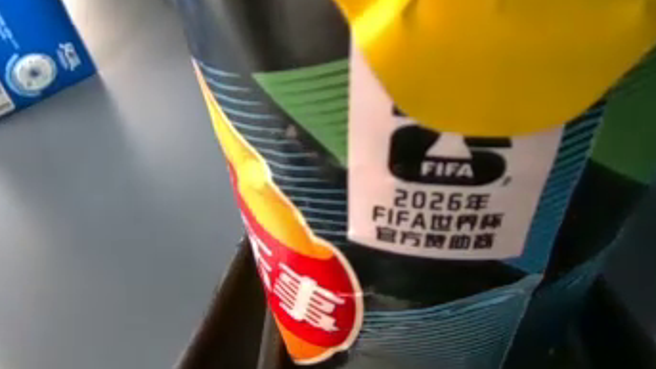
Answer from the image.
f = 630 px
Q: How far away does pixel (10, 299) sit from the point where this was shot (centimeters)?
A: 30.4 centimeters.
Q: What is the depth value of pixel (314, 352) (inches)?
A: 3.2 inches.
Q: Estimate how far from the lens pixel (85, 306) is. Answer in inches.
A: 11.6 inches.
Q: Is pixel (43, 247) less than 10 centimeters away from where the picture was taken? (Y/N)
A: N.
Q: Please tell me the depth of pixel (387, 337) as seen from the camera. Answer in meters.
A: 0.074 meters.
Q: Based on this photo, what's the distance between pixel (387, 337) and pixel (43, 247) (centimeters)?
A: 29.3 centimeters.
